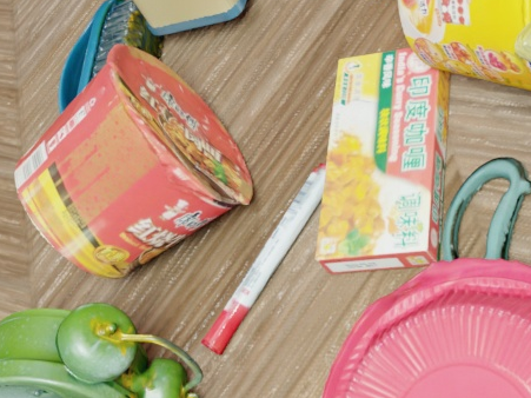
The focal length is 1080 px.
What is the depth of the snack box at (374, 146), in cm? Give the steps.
Edge pixels: (396, 49), (378, 270)
Physical size ≈ 14.7 cm
Size in the image = √((396 - 378)² + (270 - 49)²) = 222 px
Distance from the camera = focal length · physical size / size in the image = 1080 · 14.7 / 222 = 71.5 cm
